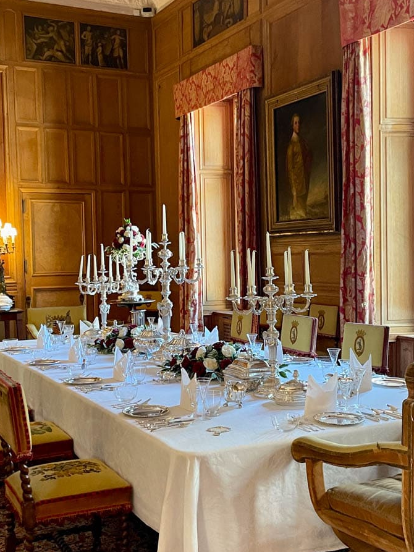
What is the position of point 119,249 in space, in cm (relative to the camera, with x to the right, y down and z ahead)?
(-82, -25, 680)

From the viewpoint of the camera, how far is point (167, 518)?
271 centimetres

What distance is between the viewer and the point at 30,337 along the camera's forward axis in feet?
29.8

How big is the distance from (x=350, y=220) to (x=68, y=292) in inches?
209

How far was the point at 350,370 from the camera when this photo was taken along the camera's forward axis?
3557 millimetres

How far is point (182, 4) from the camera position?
986 centimetres

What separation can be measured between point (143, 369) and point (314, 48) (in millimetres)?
4140

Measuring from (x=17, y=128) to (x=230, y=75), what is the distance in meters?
3.49

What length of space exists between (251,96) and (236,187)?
103 centimetres

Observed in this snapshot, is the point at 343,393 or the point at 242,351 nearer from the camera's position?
the point at 343,393

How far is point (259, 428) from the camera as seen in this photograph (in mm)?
2942

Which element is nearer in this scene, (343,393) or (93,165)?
(343,393)

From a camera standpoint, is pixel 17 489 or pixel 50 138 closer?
pixel 17 489

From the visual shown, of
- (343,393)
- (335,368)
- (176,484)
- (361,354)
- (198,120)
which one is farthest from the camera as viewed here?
(198,120)

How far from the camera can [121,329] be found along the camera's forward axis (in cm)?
520

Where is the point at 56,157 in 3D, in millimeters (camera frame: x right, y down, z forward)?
(-2175, -1705, 10499)

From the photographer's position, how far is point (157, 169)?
1101cm

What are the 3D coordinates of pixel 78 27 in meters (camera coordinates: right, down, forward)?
(-1.86, -3.61, 10.59)

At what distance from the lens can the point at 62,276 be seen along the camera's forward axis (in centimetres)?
1049

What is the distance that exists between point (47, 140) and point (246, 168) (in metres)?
3.63

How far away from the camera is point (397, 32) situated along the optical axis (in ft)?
21.2

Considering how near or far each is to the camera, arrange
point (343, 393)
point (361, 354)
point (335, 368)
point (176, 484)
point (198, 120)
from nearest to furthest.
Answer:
point (176, 484) < point (343, 393) < point (335, 368) < point (361, 354) < point (198, 120)

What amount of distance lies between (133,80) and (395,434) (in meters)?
8.86
